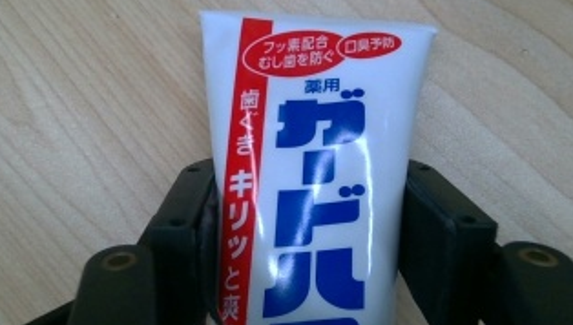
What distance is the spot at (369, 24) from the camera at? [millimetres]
83 millimetres
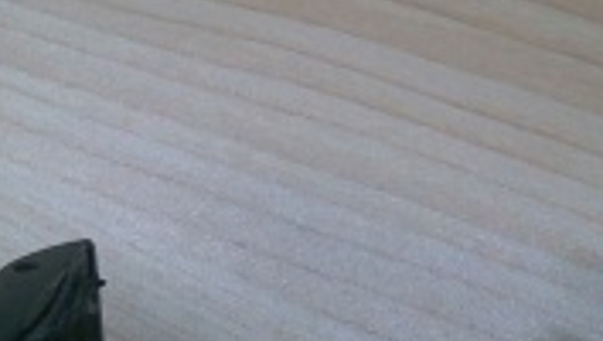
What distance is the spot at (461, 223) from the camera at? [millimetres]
118 millimetres
